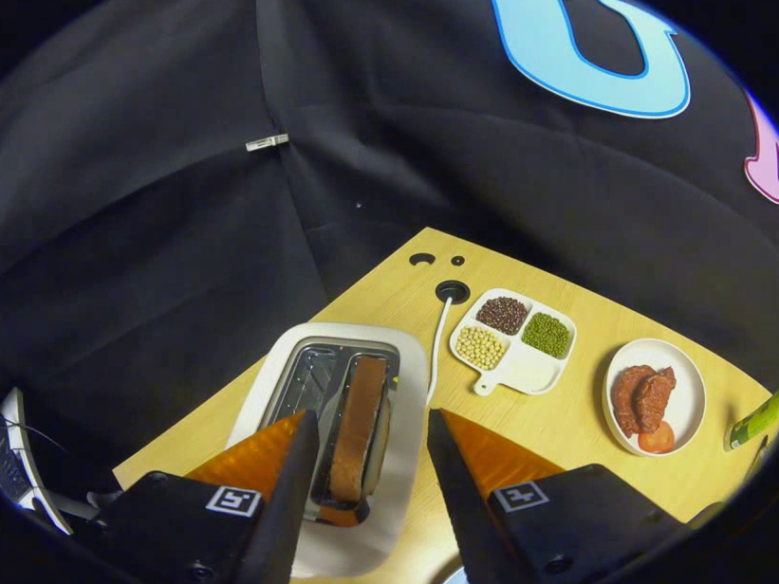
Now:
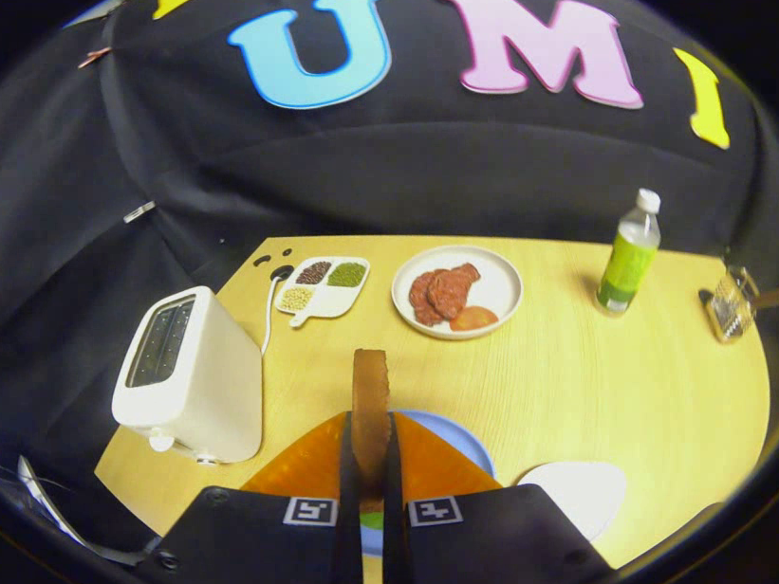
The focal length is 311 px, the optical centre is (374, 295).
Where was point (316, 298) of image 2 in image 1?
[510, 357]
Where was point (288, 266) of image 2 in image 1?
[461, 285]
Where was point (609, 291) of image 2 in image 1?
[741, 433]
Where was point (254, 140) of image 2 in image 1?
[471, 105]
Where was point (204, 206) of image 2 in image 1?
[357, 161]
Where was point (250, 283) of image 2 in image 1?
[404, 288]
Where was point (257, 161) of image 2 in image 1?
[462, 132]
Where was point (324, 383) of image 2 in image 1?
hidden
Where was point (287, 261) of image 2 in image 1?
[458, 274]
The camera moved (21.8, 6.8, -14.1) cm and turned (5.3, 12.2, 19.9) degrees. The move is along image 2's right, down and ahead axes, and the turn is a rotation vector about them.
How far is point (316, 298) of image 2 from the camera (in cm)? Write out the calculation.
Same point in image 1: (510, 357)
Lens distortion: too large to triangulate
Depth by eye ≈ 52.4 cm
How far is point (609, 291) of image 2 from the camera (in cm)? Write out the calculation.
Same point in image 1: (741, 433)
Lens distortion: too large to triangulate
Depth by eye ≈ 34.7 cm
